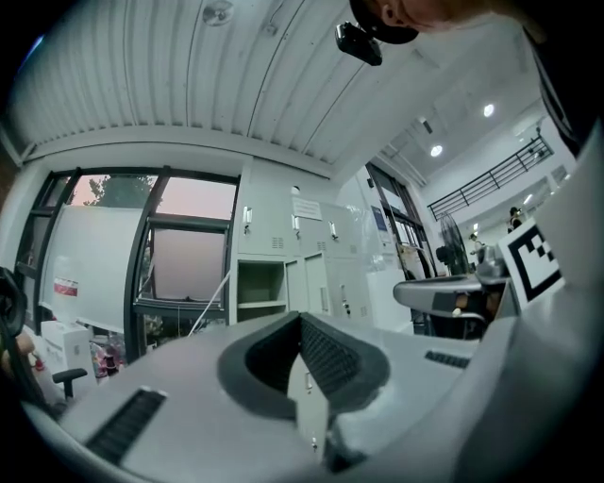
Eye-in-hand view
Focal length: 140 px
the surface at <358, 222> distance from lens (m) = 1.17
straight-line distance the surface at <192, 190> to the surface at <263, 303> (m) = 1.62
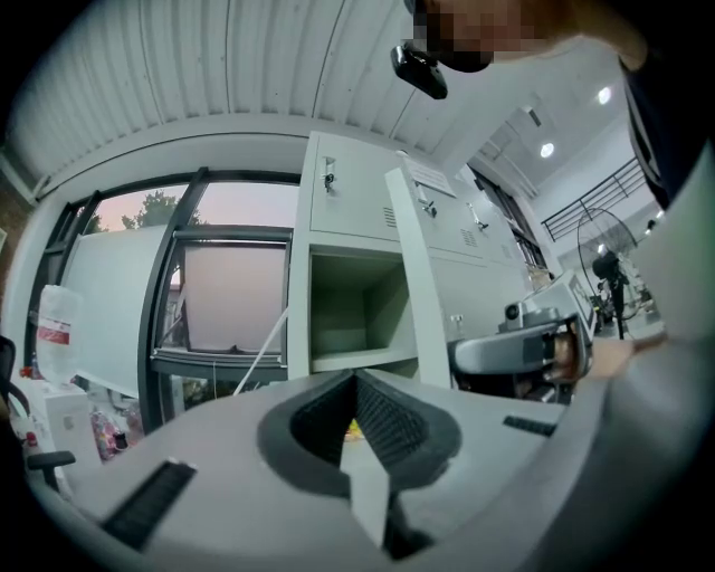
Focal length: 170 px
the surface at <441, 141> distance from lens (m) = 1.26
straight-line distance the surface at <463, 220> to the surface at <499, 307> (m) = 0.32
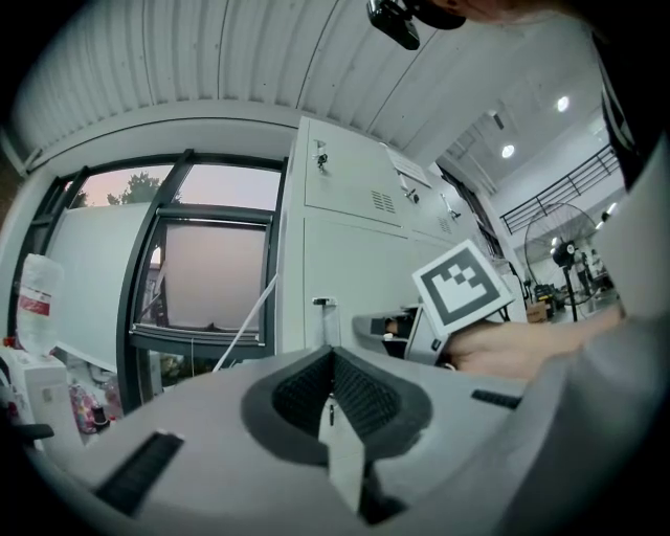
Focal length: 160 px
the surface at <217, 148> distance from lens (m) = 1.01
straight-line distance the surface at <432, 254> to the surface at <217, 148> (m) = 1.77
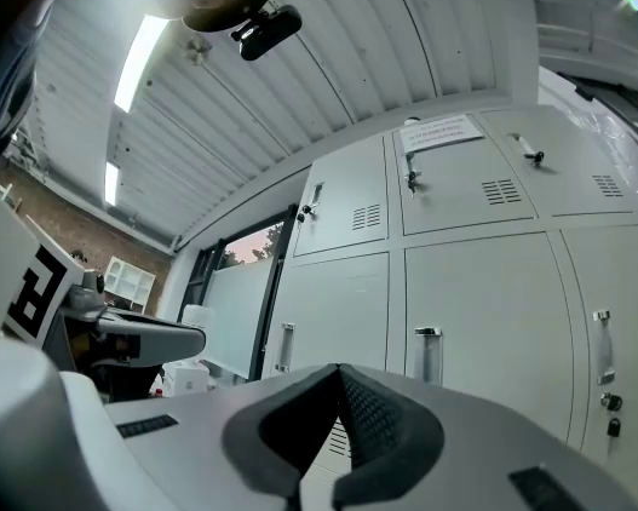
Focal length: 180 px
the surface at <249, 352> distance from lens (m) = 1.57
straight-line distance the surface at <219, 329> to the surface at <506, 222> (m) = 2.62
